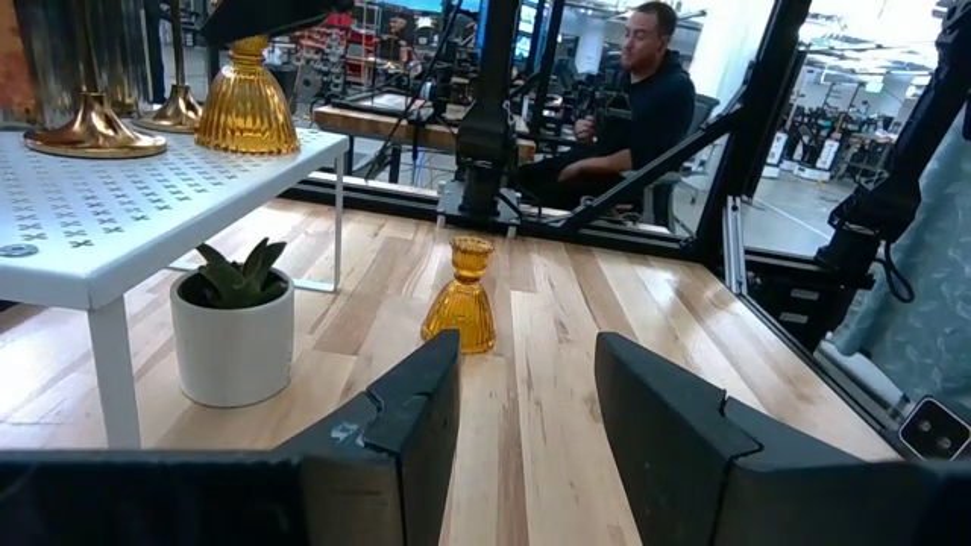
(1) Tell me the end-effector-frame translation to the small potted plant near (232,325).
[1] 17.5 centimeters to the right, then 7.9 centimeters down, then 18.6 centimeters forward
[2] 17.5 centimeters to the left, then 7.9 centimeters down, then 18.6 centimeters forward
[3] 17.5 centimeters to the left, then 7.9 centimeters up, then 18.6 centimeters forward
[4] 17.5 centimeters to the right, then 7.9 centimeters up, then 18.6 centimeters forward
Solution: 2
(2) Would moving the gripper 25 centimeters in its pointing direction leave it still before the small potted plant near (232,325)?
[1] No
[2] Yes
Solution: 1
